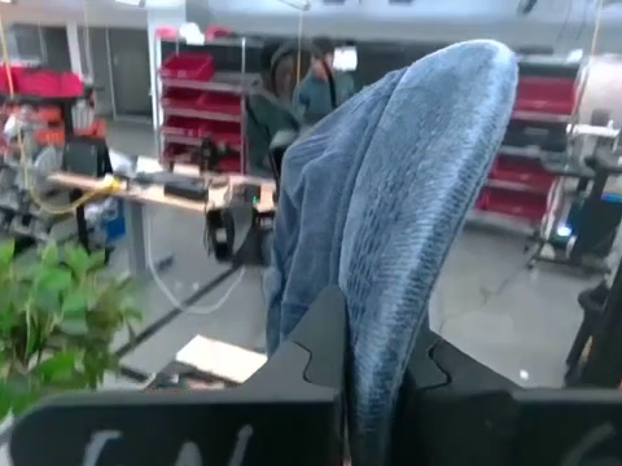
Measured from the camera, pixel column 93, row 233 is 132 in away.
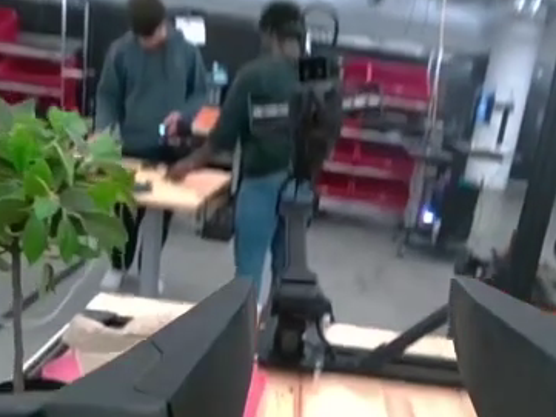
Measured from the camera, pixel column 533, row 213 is 30 in away.
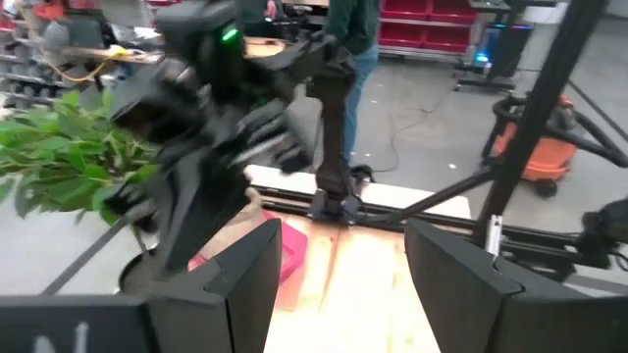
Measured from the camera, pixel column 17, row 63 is 102 in away.
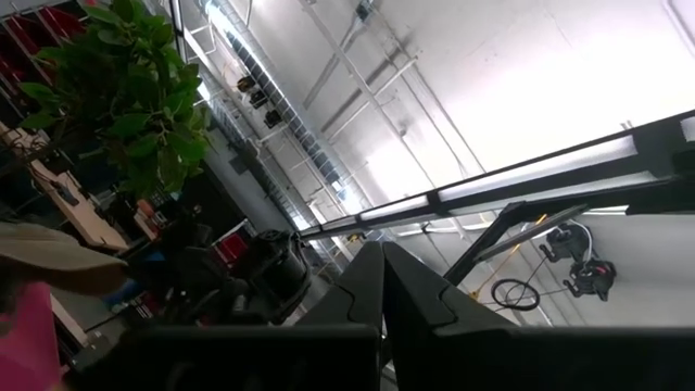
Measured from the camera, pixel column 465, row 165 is 127 in away.
